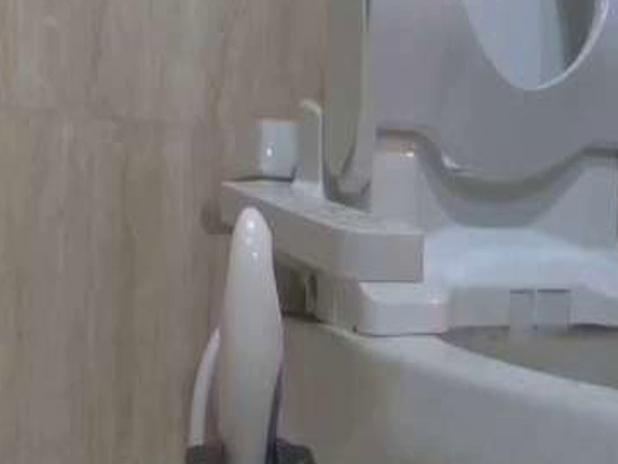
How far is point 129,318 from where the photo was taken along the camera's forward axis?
0.83 m

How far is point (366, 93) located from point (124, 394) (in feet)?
1.70

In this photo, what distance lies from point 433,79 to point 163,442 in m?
0.57

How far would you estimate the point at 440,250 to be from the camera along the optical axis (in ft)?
2.00

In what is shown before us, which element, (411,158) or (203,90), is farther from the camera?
(203,90)

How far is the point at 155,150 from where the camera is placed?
0.85 metres

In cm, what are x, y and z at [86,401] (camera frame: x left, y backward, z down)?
(34.1, -80.1, 19.3)

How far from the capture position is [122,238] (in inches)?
32.56

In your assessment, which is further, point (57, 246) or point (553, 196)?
point (57, 246)

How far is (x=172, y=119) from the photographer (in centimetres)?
86.4

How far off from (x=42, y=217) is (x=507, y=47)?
64.3 cm

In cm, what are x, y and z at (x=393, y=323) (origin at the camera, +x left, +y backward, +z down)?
(-7.4, -51.9, 6.3)

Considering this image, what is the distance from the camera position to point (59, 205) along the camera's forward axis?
79.2cm

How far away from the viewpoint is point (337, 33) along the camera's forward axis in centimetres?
59.1

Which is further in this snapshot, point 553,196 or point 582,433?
point 553,196

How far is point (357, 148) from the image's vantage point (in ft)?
1.88

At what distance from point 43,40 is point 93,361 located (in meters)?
0.37

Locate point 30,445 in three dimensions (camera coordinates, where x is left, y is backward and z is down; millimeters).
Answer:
(410, -753, 235)

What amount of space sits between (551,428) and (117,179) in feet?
2.19

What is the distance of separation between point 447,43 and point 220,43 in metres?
0.42

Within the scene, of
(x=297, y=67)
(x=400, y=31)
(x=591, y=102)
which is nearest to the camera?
(x=400, y=31)

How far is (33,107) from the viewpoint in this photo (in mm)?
785

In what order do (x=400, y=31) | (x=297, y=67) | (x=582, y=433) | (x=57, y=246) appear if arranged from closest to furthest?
1. (x=582, y=433)
2. (x=400, y=31)
3. (x=57, y=246)
4. (x=297, y=67)
